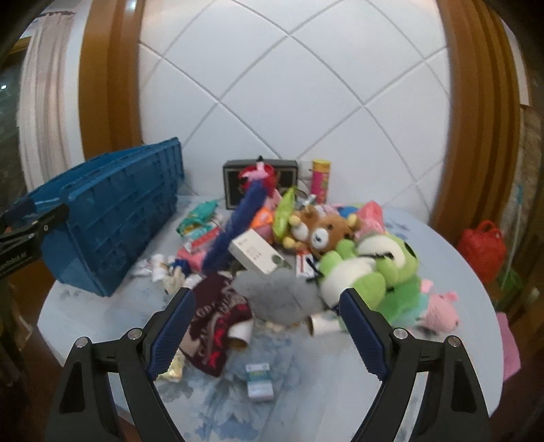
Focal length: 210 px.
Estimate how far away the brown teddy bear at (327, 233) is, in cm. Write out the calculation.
Actual span ~ 13.7 cm
Edge pixels: (309, 245), (357, 216)
Span in pixels = sqrt((357 - 309)**2 + (245 - 216)**2) = 56 px
Depth = focal length * actual span / span in pixels = 210 * 13.7 / 56 = 51.4 cm
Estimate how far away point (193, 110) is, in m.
0.783
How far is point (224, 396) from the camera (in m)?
0.256
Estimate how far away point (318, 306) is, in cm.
35.4
